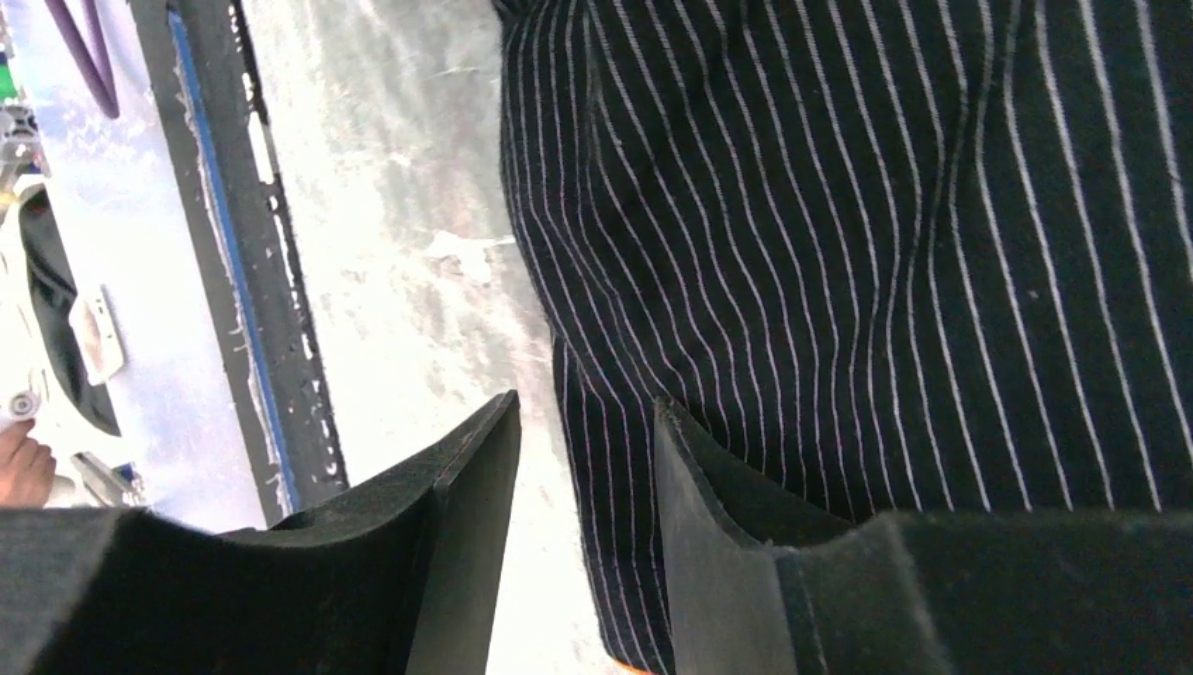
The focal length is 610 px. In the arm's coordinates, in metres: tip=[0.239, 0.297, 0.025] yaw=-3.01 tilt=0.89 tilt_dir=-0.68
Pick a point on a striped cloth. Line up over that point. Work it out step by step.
Striped cloth: pixel (847, 197)
Going straight down, the gripper lands at: (601, 403)
Offset right in the image: about 0.054 m
Offset up in the image: about 0.052 m
Image right, in the arm's axes = (cos(yaw), sin(yaw)) = (cos(-3.01), sin(-3.01)) = (-0.991, -0.131)
Image up, in the arm's axes = (-sin(yaw), cos(yaw)) = (0.131, -0.991)
Move = offset right * image right + offset up * image up = 0.054 * (-0.991, -0.131) + 0.052 * (0.131, -0.991) = (-0.047, -0.059) m
Goal = tip + move = (0.239, 0.297) + (-0.047, -0.059) = (0.192, 0.238) m
Distance to move = sqrt((-0.047)^2 + (-0.059)^2) = 0.075 m
Lined up before moving (within 0.02 m)? 0.075 >= 0.02, so no
